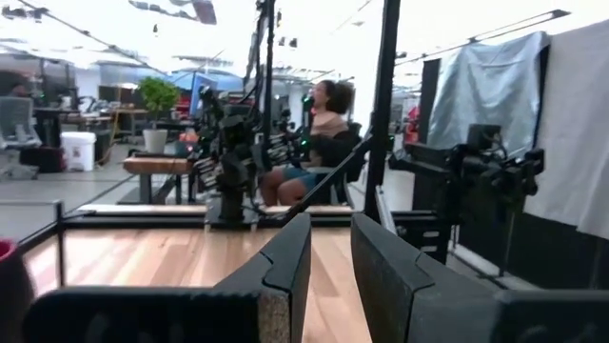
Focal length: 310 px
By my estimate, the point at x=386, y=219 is 2.5 feet from the camera.
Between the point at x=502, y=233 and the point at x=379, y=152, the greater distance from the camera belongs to the point at x=502, y=233.
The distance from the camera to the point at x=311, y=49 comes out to 15.0 feet.
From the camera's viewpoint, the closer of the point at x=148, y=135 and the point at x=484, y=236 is the point at x=148, y=135.
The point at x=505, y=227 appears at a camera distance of 8.1 feet.
